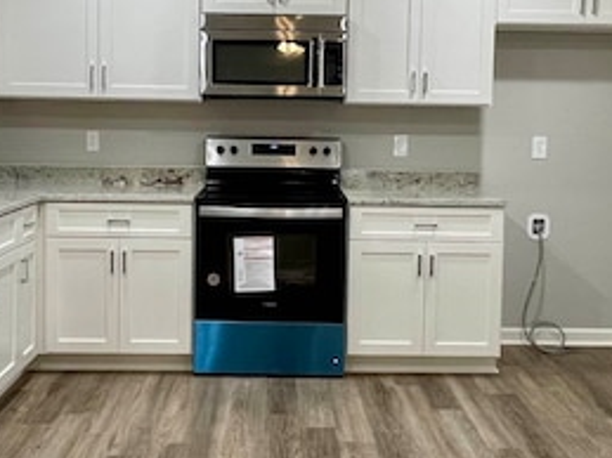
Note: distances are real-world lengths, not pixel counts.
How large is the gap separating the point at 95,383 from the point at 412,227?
1.73 metres

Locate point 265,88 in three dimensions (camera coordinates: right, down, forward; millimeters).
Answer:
(-207, -734, 3774)

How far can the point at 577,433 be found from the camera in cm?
318

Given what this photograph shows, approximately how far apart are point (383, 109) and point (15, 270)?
2092 millimetres

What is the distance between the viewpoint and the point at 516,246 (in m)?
4.26

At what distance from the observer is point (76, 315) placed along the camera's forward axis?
12.3ft

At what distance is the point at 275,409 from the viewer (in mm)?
3380

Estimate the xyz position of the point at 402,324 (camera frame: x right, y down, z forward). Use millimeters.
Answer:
(489, 470, 3802)

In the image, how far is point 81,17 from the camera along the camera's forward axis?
150 inches

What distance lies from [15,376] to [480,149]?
267cm

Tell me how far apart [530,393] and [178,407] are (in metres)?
1.66

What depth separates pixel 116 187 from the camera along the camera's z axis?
4102mm

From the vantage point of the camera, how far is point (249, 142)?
406cm

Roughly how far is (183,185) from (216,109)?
46cm

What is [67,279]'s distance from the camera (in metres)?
3.71

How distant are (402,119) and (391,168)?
0.29 meters

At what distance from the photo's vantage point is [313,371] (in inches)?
148

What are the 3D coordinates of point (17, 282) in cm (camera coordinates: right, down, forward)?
(-130, 23, 337)
